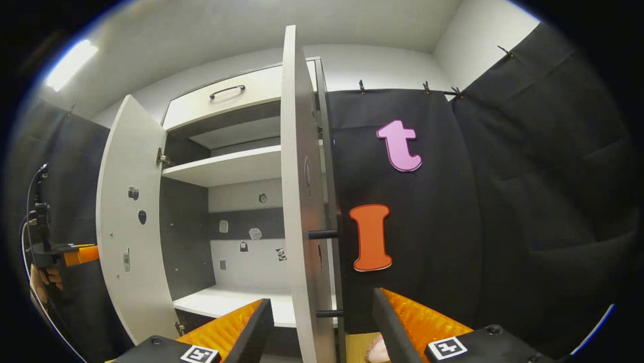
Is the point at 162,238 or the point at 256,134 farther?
the point at 256,134

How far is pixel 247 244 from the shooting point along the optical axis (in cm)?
77.0

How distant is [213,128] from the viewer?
0.614m

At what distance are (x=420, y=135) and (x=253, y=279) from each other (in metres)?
1.030

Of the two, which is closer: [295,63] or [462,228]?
[295,63]

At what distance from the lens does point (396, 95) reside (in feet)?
3.358

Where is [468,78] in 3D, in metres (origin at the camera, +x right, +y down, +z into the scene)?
(1.315, -1.130, 1.391)

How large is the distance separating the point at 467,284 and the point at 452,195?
460 mm

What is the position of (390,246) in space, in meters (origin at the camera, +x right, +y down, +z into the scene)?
(0.289, 0.301, 0.816)

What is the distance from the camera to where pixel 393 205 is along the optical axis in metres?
0.860

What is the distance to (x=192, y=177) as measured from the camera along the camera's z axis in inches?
24.08

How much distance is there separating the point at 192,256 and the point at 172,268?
0.123m

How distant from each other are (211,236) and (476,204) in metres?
1.164

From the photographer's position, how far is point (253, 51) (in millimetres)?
1856

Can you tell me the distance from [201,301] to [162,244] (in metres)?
0.249

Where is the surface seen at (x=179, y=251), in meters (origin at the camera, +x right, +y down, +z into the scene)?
(-0.487, 0.253, 0.573)

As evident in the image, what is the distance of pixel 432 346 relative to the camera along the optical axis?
5.4 cm

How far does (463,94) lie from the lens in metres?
0.903

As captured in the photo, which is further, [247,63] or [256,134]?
[247,63]

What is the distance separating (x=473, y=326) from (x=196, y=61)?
134.97 inches

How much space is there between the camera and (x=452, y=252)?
2.444ft

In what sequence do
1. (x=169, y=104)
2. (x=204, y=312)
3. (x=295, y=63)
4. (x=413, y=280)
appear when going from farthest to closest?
1. (x=413, y=280)
2. (x=169, y=104)
3. (x=204, y=312)
4. (x=295, y=63)

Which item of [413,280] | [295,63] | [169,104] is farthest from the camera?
[413,280]
